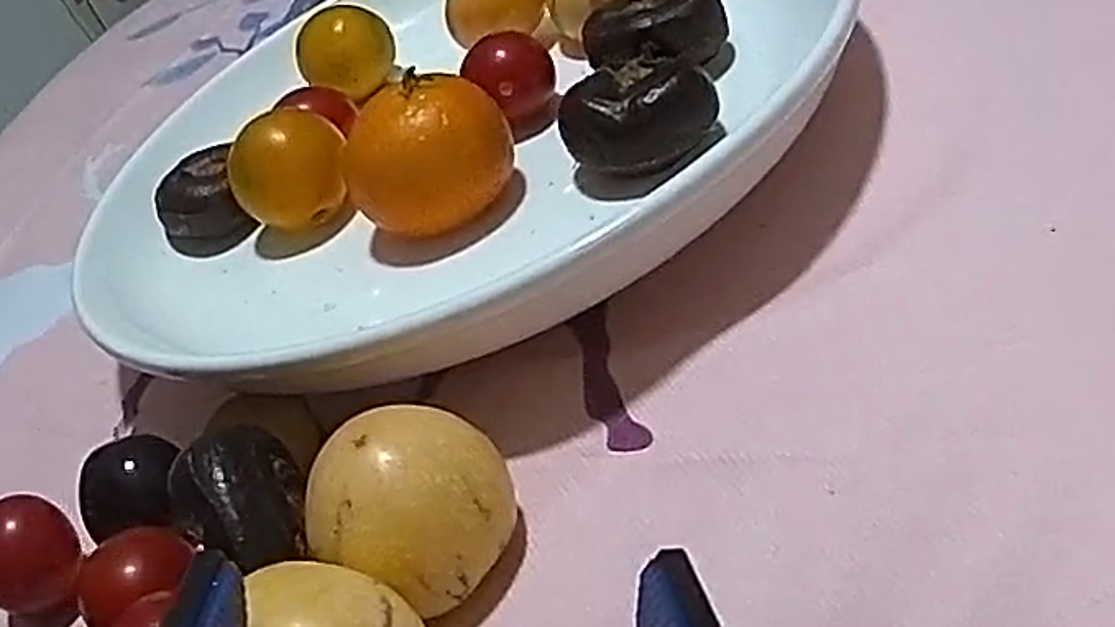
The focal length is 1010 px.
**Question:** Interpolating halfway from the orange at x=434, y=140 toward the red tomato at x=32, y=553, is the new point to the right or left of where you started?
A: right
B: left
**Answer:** B

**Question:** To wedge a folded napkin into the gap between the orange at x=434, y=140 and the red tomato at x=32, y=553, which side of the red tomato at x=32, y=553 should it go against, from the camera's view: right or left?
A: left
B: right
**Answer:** B

